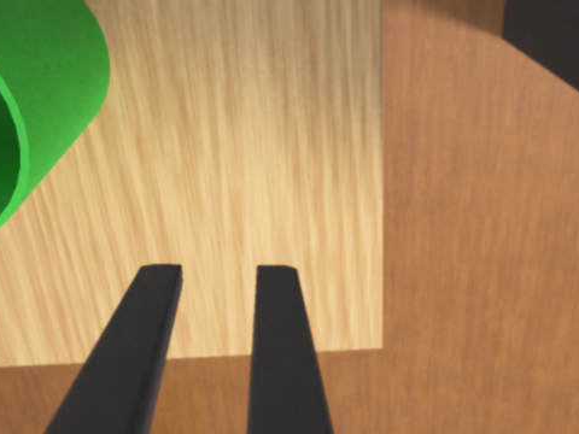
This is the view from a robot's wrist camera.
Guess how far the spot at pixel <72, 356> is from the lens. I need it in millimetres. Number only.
389
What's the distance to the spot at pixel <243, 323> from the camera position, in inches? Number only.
14.9
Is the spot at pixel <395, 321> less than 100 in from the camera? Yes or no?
yes
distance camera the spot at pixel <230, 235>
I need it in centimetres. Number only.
35.0
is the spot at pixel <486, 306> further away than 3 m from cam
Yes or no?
no
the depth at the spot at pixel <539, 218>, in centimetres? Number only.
130.2
